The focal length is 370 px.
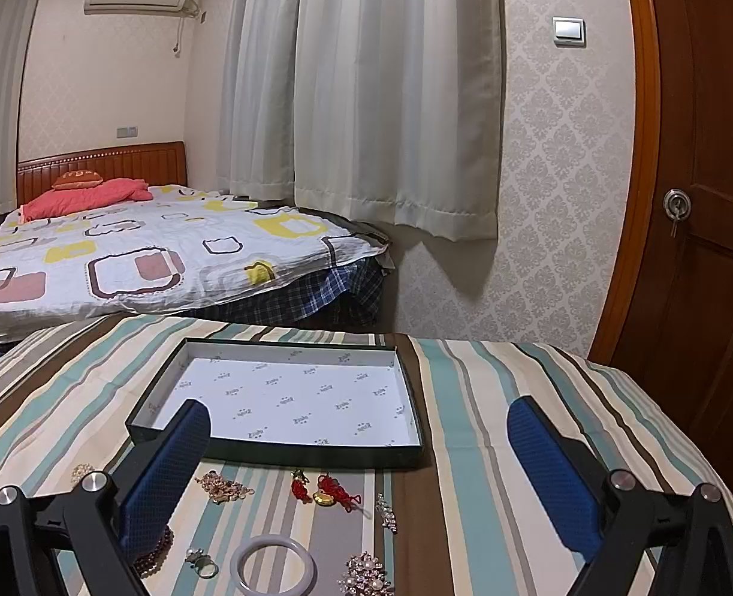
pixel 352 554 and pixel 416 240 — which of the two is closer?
pixel 352 554

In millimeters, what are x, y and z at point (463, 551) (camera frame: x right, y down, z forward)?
(89, 225, 263)

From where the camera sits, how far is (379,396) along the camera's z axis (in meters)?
0.482

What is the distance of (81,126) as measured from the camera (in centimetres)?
183.8

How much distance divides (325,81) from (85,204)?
1613mm

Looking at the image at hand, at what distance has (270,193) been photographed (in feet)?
4.861

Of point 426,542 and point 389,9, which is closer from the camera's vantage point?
point 426,542

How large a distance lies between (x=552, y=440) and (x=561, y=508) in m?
0.020

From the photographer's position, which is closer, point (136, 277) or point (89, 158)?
point (136, 277)

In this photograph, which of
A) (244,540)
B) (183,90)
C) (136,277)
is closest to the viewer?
(244,540)

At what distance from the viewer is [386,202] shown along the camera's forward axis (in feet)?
3.653

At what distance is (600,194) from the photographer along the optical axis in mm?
724

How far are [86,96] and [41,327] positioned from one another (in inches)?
93.64

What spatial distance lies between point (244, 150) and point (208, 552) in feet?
5.411

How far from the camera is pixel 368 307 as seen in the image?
128.6cm

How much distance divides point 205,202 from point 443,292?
1303mm

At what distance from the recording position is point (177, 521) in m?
0.261

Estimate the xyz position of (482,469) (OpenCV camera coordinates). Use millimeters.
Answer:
(130, 189, 362)

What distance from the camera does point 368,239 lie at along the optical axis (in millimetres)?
1202

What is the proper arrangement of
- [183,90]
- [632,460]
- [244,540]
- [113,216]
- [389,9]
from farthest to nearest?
[183,90]
[113,216]
[389,9]
[632,460]
[244,540]

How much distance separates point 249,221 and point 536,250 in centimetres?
92.7

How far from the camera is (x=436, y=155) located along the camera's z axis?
2.992 ft

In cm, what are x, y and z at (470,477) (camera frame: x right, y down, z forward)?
(11.3, 19.2, 35.0)
